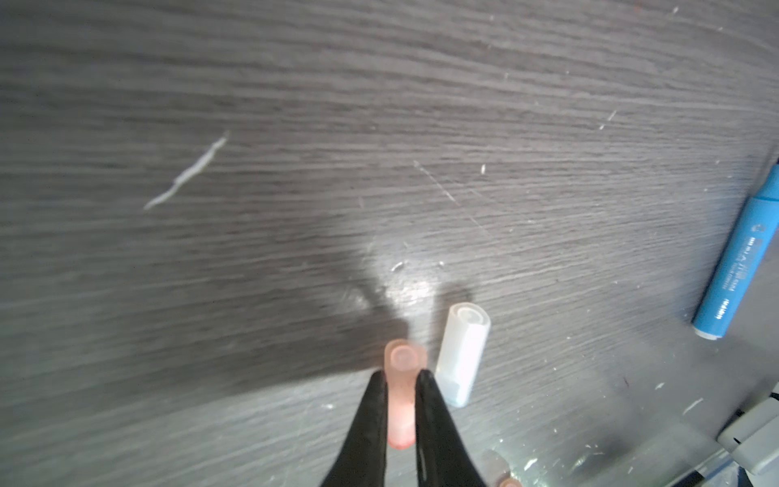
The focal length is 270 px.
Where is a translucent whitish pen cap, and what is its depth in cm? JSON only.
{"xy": [466, 330], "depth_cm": 9.9}
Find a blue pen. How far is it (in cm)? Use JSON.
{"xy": [712, 305], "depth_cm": 19.1}
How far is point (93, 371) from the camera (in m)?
0.070
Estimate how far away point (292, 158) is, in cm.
7.0
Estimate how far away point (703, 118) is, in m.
0.128
